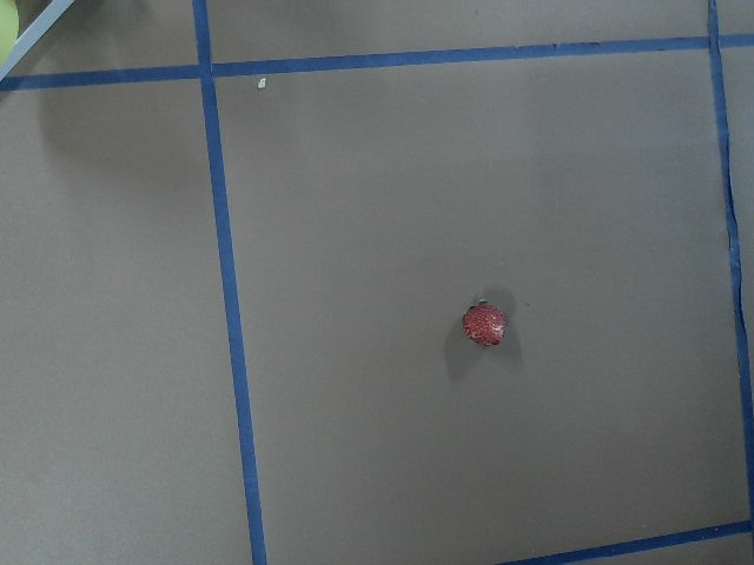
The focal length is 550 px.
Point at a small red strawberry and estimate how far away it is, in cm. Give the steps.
Pixel: (485, 324)
Opposite edges: (467, 312), (503, 336)
Size in pixels = sqrt((503 - 467)^2 + (336 - 312)^2) = 43 px
Real size ≈ 3.1 cm
Depth = focal length * real size / size in pixels = 550 * 3.1 / 43 = 39.7 cm
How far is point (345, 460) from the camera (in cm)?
41.0
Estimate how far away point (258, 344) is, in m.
0.40
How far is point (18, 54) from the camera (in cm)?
37.6
